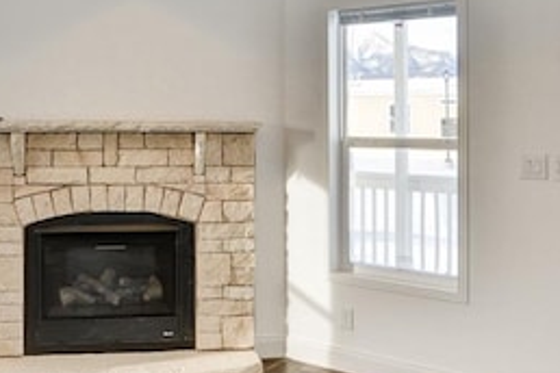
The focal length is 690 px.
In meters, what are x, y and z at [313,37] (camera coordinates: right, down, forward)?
(0.20, -0.90, 4.12)

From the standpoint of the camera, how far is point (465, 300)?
3.82 metres

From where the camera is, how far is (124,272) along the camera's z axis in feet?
14.1

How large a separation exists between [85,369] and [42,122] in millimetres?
1408

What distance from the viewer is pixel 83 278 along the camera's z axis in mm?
4237

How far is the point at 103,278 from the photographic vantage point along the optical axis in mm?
4264

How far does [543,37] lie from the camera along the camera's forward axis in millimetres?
3464

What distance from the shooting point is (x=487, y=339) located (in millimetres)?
3781

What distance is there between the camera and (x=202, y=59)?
416cm

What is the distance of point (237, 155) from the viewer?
13.8ft

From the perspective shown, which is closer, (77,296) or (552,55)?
(552,55)

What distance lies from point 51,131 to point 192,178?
88 centimetres

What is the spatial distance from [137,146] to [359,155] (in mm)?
1321

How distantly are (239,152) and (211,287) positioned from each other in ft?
2.71

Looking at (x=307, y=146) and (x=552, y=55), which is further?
(x=307, y=146)

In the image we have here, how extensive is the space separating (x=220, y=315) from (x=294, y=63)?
1589 mm

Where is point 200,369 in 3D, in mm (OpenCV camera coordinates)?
(-453, 1005, 3956)

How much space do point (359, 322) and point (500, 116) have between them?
56.4 inches

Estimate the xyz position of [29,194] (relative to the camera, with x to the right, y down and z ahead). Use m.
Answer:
(-1.48, 0.04, 3.98)

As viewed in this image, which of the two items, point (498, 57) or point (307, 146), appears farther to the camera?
point (307, 146)

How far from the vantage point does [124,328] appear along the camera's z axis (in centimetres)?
423
